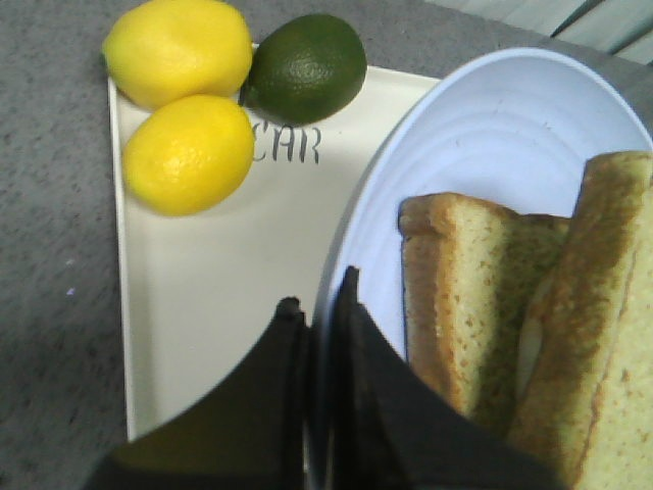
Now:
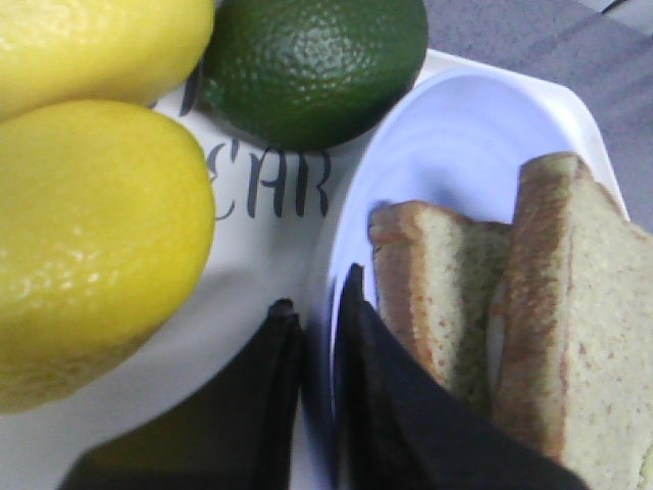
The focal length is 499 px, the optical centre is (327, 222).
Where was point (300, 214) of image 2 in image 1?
[302, 161]
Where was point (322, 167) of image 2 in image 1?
[316, 137]
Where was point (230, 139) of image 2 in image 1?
[263, 120]
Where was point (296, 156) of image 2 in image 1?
[300, 130]
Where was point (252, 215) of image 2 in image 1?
[275, 160]
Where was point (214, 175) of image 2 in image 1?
[254, 138]
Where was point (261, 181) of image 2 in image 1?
[280, 143]
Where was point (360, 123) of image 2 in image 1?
[329, 106]
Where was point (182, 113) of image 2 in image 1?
[239, 105]
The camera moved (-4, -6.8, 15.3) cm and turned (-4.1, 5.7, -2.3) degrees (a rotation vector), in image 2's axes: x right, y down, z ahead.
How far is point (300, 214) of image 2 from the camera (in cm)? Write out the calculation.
Same point in image 1: (302, 161)
Lens distortion: small
Corrected for the turn = (302, 161) rotated by (4.1, -5.7, 2.3) degrees = (254, 122)
Parallax in y = 122 − 214 = -92 px
Pixels from centre = 122 − 222 = -100 px
Depth = (focal length × move down − pixels from centre × move ahead) ÷ parallax = (499 × (-6.8) − (-100) × 15.3) ÷ (-92) = (-3393.2 − (-1530)) ÷ (-92) = -1863.2 ÷ (-92) = 20.3 cm
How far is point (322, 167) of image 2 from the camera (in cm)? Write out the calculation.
Same point in image 1: (316, 137)
Lens distortion: small
Corrected for the turn = (316, 137) rotated by (4.1, -5.7, 2.3) degrees = (270, 98)
Parallax in y = 98 − 167 = -69 px
Pixels from centre = 98 − 222 = -124 px
Depth = (focal length × move down − pixels from centre × move ahead) ÷ parallax = (499 × (-6.8) − (-124) × 15.3) ÷ (-69) = (-3393.2 − (-1897.2)) ÷ (-69) = -1496 ÷ (-69) = 21.7 cm
